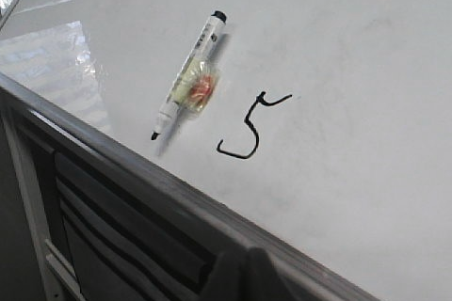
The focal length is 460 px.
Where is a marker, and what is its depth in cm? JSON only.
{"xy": [208, 39], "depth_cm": 41.5}
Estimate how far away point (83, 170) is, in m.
0.60
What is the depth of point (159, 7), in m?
0.53
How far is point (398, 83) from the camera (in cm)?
31.2
